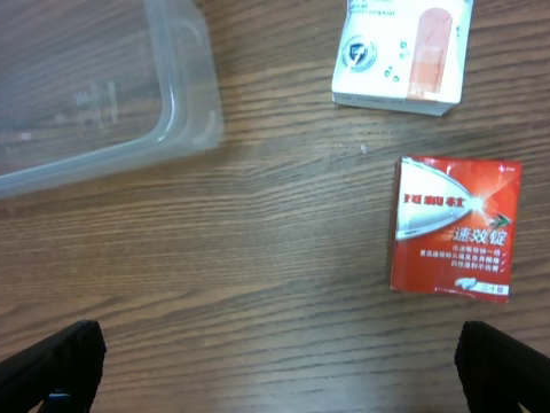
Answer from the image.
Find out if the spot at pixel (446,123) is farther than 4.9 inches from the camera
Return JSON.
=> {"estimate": true}
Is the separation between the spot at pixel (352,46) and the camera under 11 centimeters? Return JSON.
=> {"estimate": false}
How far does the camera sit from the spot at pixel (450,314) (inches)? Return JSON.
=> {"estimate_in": 10.2}
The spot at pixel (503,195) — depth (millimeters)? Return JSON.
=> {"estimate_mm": 222}
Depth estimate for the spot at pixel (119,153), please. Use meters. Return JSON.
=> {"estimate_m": 0.220}
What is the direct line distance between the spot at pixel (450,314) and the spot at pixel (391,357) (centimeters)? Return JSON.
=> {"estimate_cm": 5.3}
